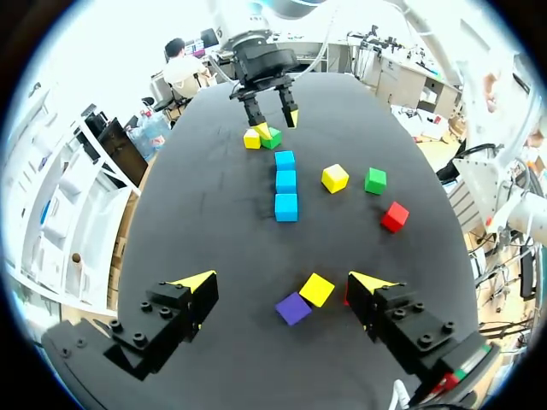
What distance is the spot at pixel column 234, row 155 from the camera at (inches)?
I'd estimate 13.7 inches.
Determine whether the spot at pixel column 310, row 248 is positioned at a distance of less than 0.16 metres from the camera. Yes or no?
no
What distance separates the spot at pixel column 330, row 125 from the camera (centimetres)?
That's 38.2 centimetres.
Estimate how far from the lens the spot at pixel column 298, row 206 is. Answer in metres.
Maybe 0.278 metres.
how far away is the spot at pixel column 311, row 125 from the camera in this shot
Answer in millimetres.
386 millimetres from the camera.
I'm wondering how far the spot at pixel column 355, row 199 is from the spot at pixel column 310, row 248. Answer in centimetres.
Straight line: 11.2 centimetres.
